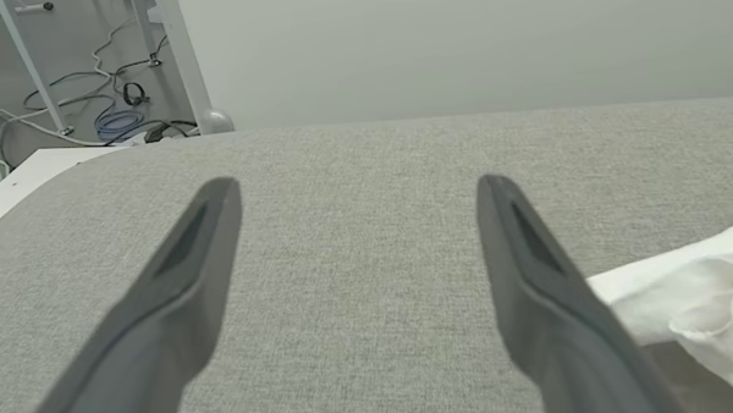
Weighing the surface at column 485, row 340 against the surface at column 72, row 127 for camera distance, the nearer is the surface at column 485, row 340.
The vector from the surface at column 371, row 98 to the surface at column 214, row 106 has a length of 207 millimetres.
The distance of the surface at column 516, row 143 from the surface at column 72, row 127 is about 1259 millimetres.
